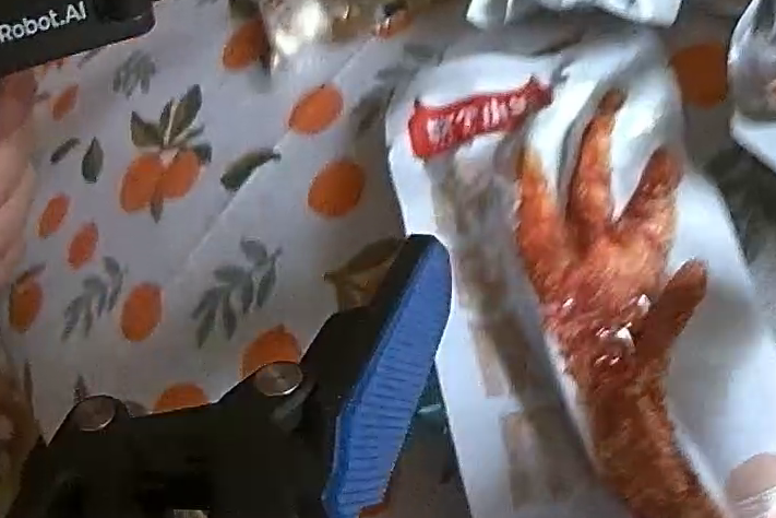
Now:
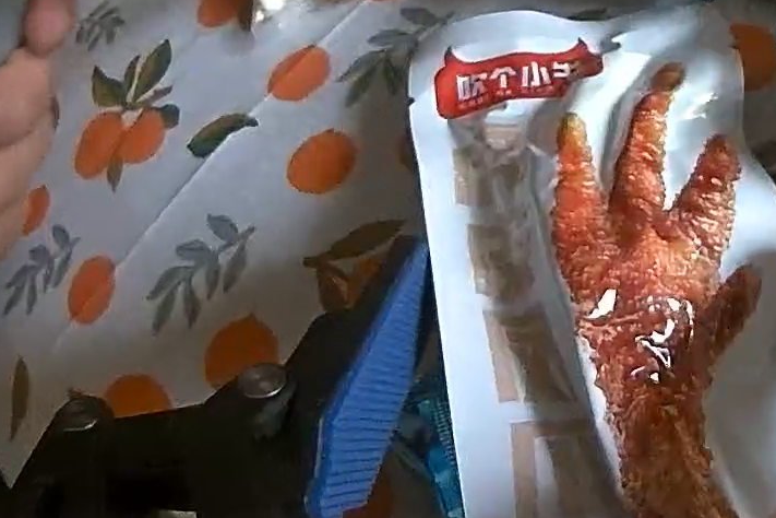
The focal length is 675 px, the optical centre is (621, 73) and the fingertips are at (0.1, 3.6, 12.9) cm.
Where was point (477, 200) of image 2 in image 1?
[455, 228]
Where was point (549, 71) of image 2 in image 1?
[507, 107]
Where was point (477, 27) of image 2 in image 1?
[445, 74]
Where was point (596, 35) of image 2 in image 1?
[549, 70]
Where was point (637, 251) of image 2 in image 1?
[592, 256]
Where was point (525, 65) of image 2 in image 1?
[486, 104]
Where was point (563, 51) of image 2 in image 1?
[518, 89]
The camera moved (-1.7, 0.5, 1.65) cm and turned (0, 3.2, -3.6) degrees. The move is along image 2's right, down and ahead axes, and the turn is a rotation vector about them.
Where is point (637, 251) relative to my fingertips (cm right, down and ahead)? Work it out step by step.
Match in image 1: (592, 256)
Lens distortion: small
Corrected for the turn = (592, 256) rotated by (0, -3.2, 3.6) degrees = (543, 253)
Disparity in x = 543 - 637 = -94 px
Pixels from centre = 543 - 621 = -78 px
Depth = (focal length · move right - pixels from centre · move ahead) / disparity = (675 · (-1.7) - (-78) · 1.65) / (-94) = (-1147.5 - (-128.7)) / (-94) = -1018.8 / (-94) = 10.8 cm
Right of the camera = (x - centre x) · depth / focal length = (637 - 621) · 10.8 / 675 = 0.3 cm
Down from the camera = (y - centre y) · depth / focal length = (251 - 73) · 10.8 / 675 = 2.8 cm
Offset = (right, down, depth) - fingertips = (0.3, 2.8, 10.8) - (0.1, 3.6, 12.9) = (0.2, -0.8, -2.1) cm
Would the fingertips close on that exact spot? maybe
